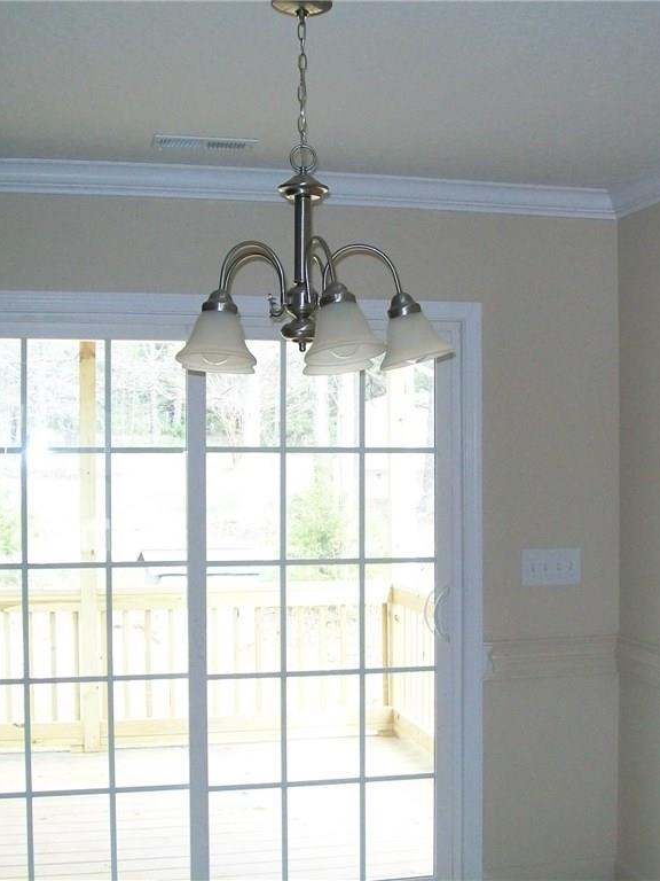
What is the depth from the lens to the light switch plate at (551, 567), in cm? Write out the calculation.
Opposite edges: (521, 568), (581, 566)
Physical span parallel to the image plane: about 20.7 cm
Span in pixels = sqrt((581 - 521)^2 + (568 - 566)^2) = 60 px
Focal length: about 1220 px
Distance = focal length * physical span / span in pixels = 1220 * 20.7 / 60 = 420.9 cm
